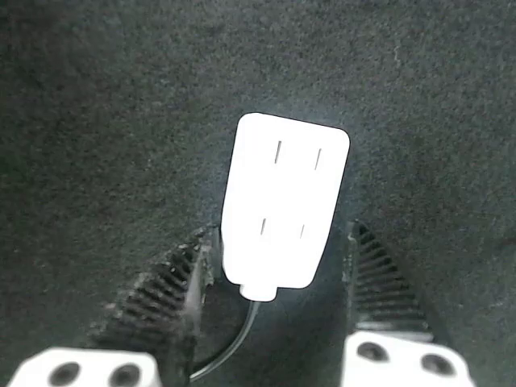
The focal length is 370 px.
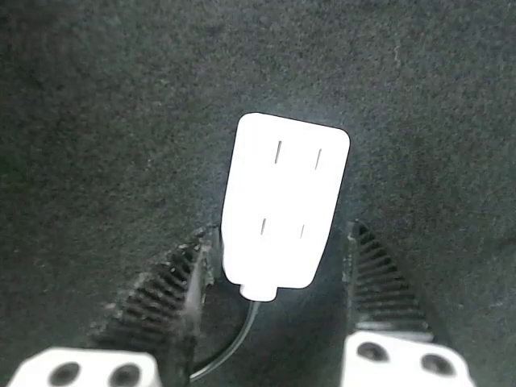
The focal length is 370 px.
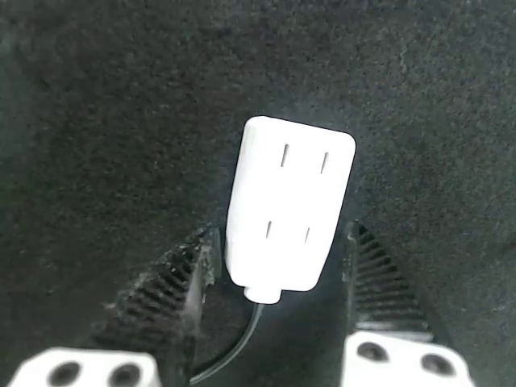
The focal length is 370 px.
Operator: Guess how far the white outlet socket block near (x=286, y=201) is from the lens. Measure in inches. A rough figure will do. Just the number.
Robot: 4
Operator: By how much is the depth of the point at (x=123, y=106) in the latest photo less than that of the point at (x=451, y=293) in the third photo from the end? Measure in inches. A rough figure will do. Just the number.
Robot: 1
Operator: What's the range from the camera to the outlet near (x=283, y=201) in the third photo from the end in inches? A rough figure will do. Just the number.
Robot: 4
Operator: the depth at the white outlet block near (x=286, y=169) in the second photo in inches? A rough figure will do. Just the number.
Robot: 4
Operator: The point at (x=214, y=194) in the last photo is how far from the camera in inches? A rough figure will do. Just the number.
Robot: 5
